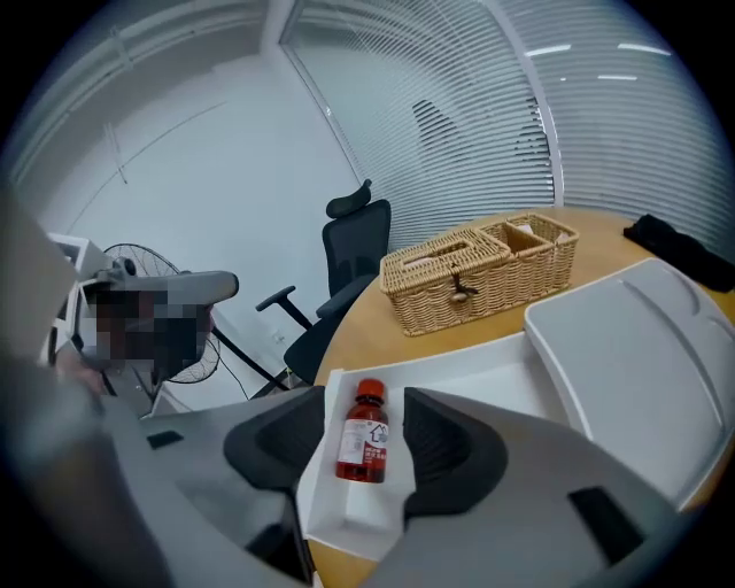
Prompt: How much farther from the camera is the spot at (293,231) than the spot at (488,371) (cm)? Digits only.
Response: 92.7

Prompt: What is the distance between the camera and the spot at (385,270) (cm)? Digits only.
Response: 26.7

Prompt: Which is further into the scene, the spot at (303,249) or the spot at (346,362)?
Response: spot at (303,249)

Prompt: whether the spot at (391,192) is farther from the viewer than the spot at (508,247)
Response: Yes.

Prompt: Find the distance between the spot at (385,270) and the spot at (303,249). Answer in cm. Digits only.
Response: 104.9

